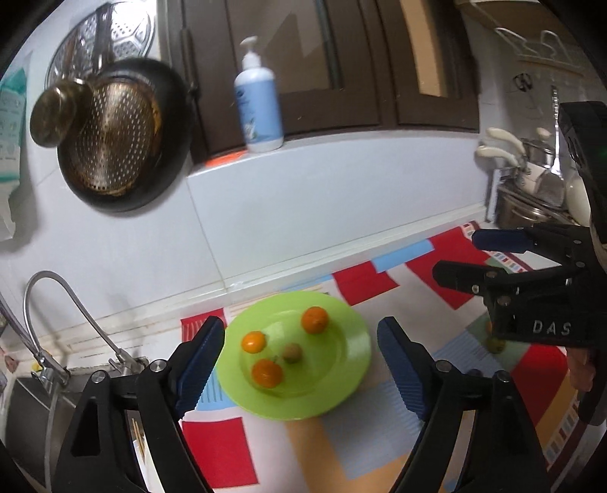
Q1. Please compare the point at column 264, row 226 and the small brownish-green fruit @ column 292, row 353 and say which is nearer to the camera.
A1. the small brownish-green fruit @ column 292, row 353

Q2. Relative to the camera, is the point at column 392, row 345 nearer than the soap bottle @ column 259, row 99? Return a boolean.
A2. true

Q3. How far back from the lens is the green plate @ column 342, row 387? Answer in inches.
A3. 9.5 inches

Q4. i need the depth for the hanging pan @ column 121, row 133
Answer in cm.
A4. 18.6 centimetres

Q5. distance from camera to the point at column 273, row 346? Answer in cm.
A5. 31.9 centimetres

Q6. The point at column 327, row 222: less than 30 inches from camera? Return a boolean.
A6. true

